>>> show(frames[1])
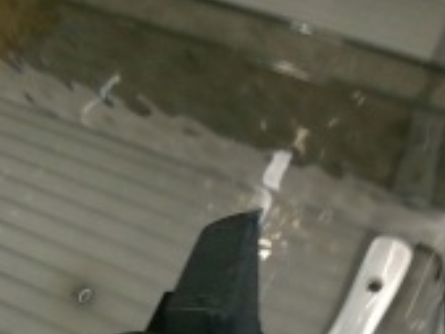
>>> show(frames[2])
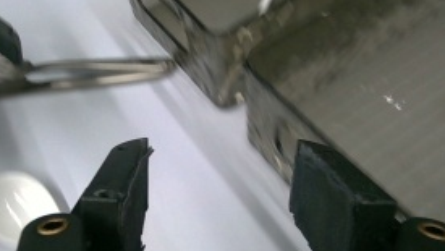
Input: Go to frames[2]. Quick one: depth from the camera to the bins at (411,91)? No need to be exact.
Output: 10 inches
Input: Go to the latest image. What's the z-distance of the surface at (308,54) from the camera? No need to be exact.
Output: 11 inches
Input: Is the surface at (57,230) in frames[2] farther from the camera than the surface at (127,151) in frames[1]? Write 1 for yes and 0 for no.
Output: 0
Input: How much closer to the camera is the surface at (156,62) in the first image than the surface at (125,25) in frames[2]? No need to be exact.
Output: 4 inches
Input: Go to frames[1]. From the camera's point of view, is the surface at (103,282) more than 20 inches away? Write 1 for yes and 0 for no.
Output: 0
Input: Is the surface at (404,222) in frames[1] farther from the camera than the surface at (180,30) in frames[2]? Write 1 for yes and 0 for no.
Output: 0
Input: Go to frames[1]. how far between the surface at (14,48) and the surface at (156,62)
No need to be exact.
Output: 3 inches
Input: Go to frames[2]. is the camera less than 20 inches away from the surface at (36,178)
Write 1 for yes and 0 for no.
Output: 1
